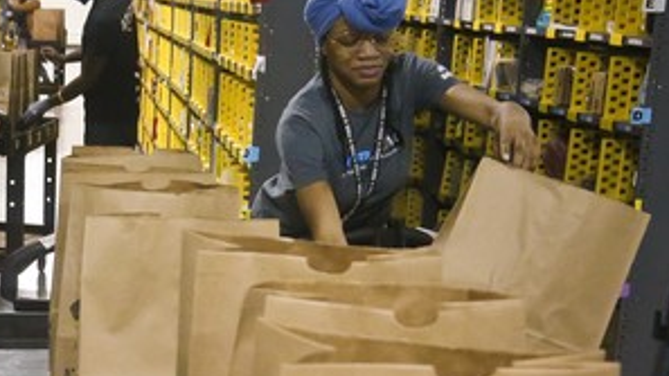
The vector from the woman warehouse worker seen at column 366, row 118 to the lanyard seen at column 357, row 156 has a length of 0.09 m.
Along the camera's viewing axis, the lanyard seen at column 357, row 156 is 4.31 m out.
